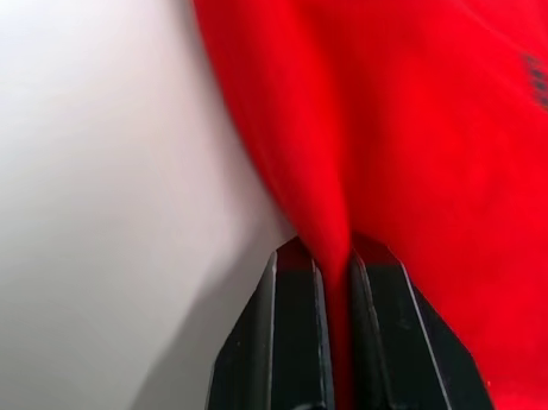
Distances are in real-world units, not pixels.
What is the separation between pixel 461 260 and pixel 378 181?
0.079 feet

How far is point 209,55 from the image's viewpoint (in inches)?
4.30

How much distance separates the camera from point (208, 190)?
97mm

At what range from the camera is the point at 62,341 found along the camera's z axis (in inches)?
3.12

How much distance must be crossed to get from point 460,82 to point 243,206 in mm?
67

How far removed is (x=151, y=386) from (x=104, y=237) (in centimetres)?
2.8

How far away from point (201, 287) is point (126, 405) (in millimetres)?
23

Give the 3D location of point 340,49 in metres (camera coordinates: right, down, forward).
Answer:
(0.016, -0.038, 0.111)

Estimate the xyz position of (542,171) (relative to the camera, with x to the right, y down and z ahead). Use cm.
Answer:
(7.0, -0.9, 11.7)

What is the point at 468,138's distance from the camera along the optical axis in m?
0.111

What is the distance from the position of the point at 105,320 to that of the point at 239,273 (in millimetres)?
26

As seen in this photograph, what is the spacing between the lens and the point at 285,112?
97 mm

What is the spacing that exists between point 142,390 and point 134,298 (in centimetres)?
1.6

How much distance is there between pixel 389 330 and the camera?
0.063 metres

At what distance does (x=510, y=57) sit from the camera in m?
0.144

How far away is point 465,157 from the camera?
10.8 cm

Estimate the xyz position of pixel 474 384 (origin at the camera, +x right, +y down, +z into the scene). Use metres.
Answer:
(0.026, 0.023, 0.059)

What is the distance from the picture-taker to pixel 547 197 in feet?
0.371
